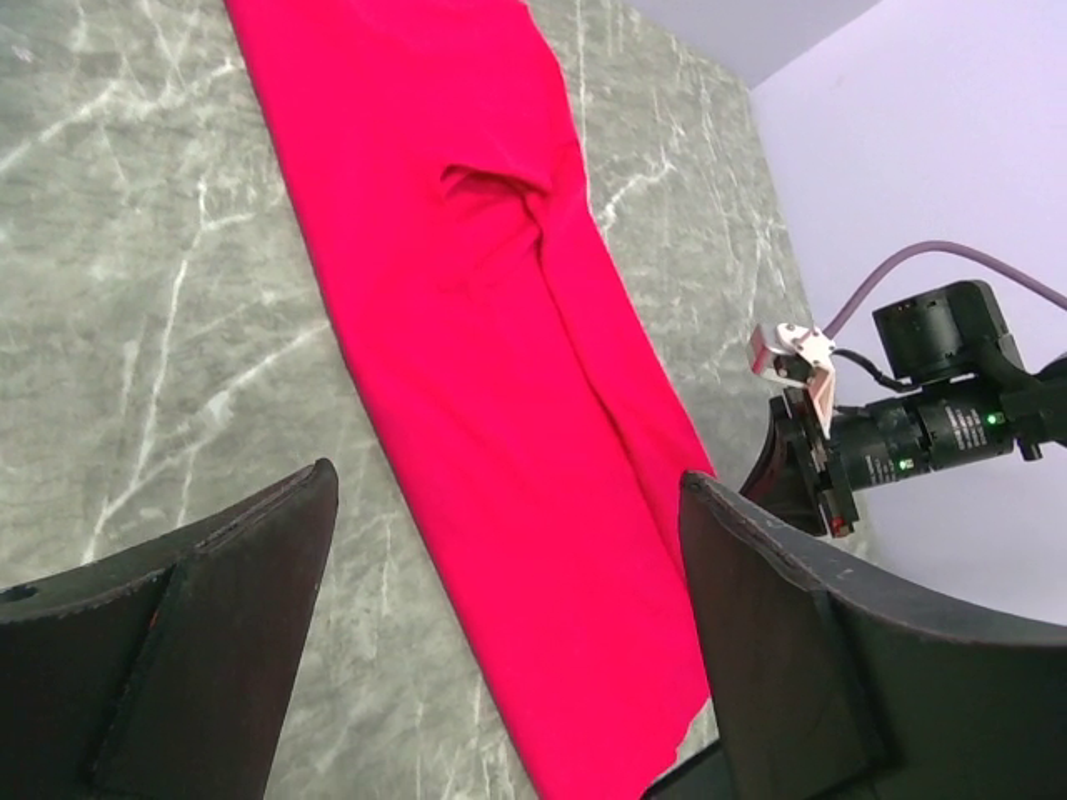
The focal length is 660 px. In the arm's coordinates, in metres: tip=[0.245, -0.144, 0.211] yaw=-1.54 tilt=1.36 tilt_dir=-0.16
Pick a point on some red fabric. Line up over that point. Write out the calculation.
Red fabric: at (539, 440)
Where the gripper would land: (216, 575)
Offset right in the picture ~ 0.183 m
Offset up in the picture ~ 0.108 m
Picture right, in the arm's axes = (cos(yaw), sin(yaw)) = (cos(-1.54), sin(-1.54)) = (0.031, -1.000)
Picture up, in the arm's axes = (-sin(yaw), cos(yaw)) = (1.000, 0.031)
Move = offset right * picture right + offset up * picture up = 0.183 * (0.031, -1.000) + 0.108 * (1.000, 0.031) = (0.114, -0.180) m
New position = tip + move = (0.245, -0.144) + (0.114, -0.180) = (0.359, -0.324) m
Length of the move = sqrt(0.114**2 + (-0.180)**2) = 0.213 m
Lined up before the move (within 0.02 m)? 0.213 >= 0.02, so no
